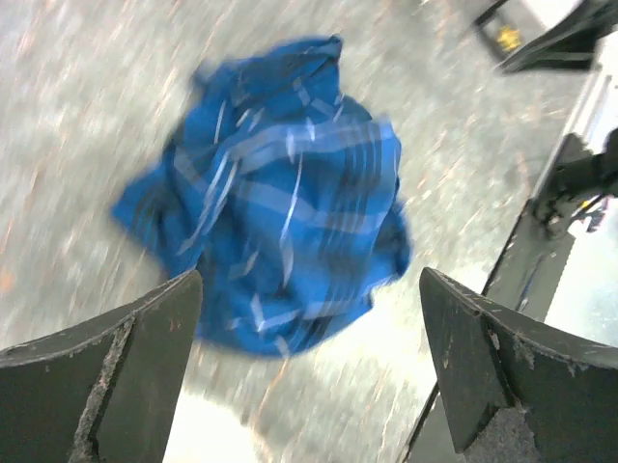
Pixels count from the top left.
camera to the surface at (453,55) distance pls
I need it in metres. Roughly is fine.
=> 0.59 m
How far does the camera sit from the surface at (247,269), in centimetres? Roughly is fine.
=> 36 cm
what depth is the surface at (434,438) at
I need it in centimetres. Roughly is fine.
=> 46 cm
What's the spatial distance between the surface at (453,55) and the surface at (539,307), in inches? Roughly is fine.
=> 16 in
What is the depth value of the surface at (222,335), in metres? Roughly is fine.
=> 0.37 m
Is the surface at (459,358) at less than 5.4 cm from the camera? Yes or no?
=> No
